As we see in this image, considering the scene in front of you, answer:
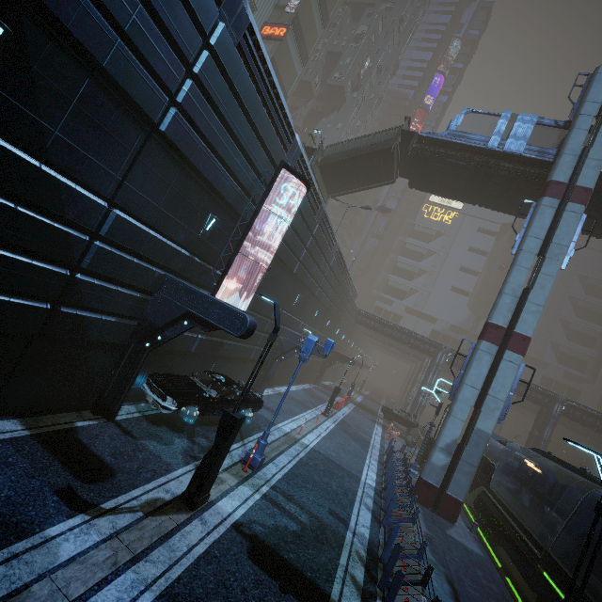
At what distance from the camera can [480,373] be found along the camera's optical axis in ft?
52.3

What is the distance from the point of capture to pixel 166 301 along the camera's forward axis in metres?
9.65

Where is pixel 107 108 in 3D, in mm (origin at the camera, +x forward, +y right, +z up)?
(6887, -4423, 4401)

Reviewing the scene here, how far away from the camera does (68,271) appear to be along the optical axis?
24.2ft

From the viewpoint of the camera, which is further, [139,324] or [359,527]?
[359,527]

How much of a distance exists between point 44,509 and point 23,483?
82cm

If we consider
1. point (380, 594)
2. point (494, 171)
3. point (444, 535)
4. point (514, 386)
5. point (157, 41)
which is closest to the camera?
point (157, 41)

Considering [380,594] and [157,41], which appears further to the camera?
[380,594]

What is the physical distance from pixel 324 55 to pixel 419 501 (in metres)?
61.0

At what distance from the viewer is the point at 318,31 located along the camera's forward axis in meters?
38.4

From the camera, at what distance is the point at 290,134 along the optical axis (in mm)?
13836

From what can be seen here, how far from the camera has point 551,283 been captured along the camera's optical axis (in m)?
16.0

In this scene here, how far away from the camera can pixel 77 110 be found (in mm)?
6422

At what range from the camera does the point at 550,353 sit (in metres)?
70.9

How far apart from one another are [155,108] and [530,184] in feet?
72.5

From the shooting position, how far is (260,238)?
46.9ft

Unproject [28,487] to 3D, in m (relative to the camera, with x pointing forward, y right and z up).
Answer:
(6.05, -5.47, -3.75)

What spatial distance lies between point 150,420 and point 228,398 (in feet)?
9.13

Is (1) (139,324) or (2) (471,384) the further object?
(2) (471,384)

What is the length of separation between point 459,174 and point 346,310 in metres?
20.9

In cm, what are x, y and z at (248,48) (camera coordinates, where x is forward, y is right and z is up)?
(1022, -177, 857)

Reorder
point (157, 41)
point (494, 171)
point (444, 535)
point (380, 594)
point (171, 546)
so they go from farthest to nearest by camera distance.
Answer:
point (494, 171) → point (444, 535) → point (380, 594) → point (157, 41) → point (171, 546)

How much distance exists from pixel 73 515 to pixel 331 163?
2405 cm
